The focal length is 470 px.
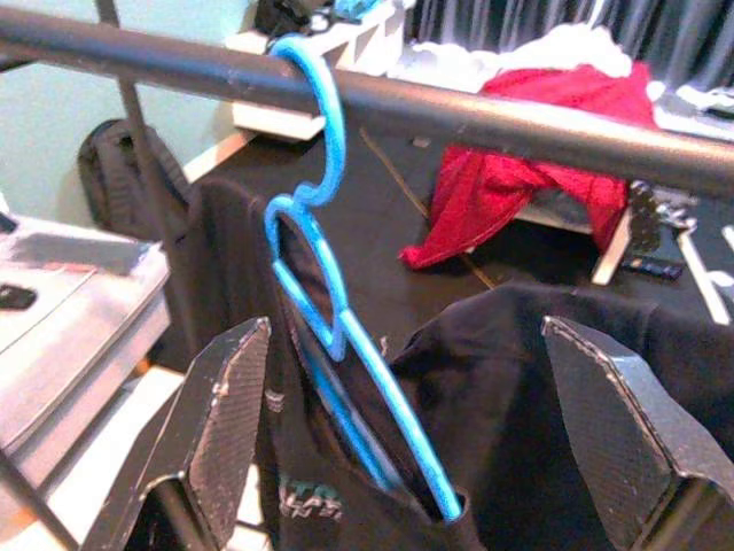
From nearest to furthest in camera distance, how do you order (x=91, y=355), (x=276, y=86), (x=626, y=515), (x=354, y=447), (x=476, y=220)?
(x=626, y=515), (x=276, y=86), (x=354, y=447), (x=91, y=355), (x=476, y=220)

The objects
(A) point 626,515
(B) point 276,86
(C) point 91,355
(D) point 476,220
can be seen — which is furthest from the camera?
(D) point 476,220

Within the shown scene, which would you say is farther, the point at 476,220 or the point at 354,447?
the point at 476,220

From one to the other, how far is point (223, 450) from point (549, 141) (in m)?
0.127

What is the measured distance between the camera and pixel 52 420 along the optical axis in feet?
2.538

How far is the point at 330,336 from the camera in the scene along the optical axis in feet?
0.696

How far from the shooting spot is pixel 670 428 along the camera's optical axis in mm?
72

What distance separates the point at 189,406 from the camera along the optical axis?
77 millimetres

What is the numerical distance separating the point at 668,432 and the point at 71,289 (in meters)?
0.998

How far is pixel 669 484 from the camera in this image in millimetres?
66

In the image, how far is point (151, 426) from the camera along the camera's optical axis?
0.078 meters

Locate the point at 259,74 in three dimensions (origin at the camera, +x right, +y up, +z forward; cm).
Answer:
(-3.4, 6.3, 14.8)

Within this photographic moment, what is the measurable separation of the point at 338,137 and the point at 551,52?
5.587ft

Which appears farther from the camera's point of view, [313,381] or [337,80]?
[313,381]

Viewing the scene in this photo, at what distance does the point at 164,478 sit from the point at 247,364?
0.029 metres

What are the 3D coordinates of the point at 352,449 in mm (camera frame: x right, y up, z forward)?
(-7, -87, 226)

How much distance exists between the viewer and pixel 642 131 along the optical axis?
0.464 ft

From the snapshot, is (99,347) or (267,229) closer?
(267,229)

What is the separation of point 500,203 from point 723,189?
114.8 cm

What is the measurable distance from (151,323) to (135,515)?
103.9cm

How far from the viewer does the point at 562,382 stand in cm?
10.3

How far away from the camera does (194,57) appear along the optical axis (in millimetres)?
154

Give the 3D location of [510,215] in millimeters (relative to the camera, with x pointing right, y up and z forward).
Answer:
(391, 151, 1262)
